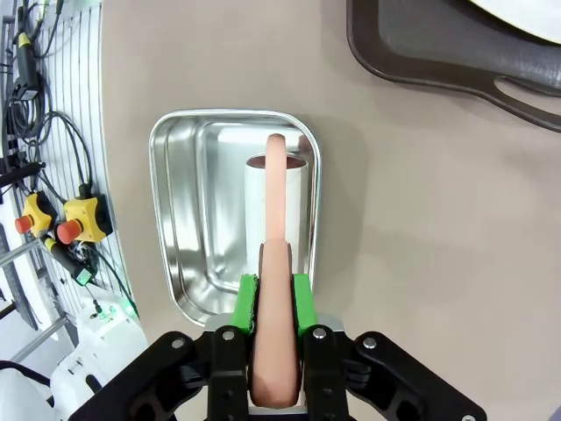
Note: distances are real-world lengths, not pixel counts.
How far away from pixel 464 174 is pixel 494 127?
0.044 meters

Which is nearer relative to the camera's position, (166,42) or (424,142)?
(424,142)

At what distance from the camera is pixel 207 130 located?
0.847 ft

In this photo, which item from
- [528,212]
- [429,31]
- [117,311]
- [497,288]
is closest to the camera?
[429,31]

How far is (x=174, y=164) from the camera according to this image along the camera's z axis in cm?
24.5

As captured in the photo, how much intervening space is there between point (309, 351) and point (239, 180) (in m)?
0.187

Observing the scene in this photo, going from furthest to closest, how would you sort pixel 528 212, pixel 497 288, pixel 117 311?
pixel 117 311, pixel 497 288, pixel 528 212

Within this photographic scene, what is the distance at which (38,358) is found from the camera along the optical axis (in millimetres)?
1073

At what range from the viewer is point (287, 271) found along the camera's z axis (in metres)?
0.158

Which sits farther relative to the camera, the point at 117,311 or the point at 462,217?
the point at 117,311

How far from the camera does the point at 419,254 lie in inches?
9.55

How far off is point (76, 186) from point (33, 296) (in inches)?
20.51

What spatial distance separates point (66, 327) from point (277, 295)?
1037mm

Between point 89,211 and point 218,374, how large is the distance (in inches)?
20.73

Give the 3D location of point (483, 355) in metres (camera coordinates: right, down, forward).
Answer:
(0.204, 0.141, 0.253)

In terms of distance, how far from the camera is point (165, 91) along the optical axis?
0.263m

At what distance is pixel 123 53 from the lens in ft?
0.858

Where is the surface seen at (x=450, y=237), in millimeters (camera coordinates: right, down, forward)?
(135, 17, 229)

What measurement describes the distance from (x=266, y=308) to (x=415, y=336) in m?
0.204

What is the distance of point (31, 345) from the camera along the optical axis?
0.666 m

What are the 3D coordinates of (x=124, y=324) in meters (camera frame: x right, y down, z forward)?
(-0.347, 0.241, 0.614)

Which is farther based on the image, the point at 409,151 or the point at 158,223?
the point at 158,223

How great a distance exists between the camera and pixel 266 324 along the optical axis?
0.127 meters
